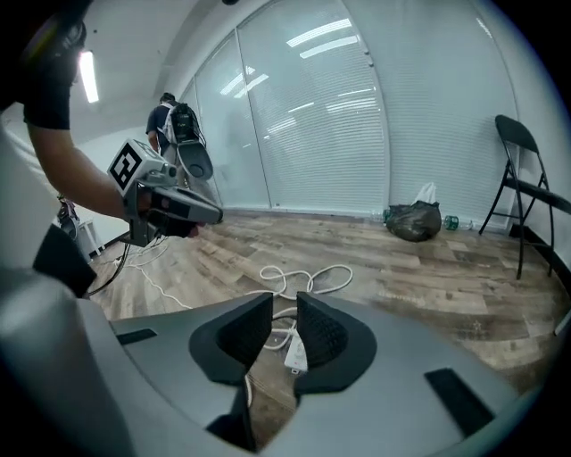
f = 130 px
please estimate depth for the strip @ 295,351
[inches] It's roughly 10.8 in from the lens.
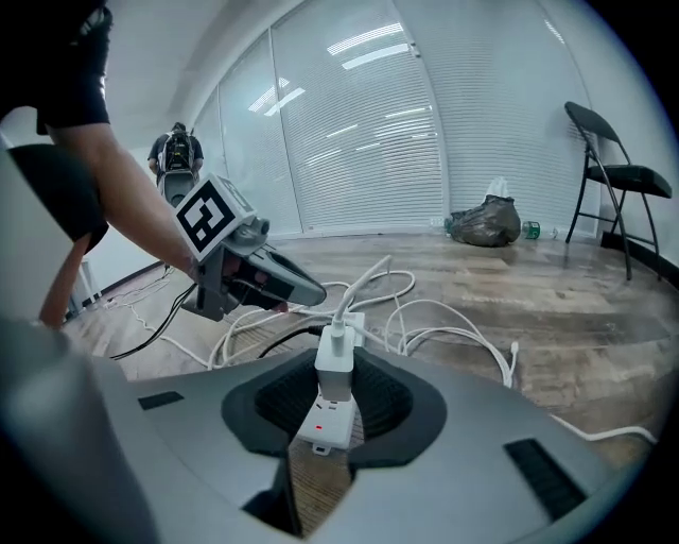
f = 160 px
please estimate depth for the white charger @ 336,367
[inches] It's roughly 3.6 in from the lens.
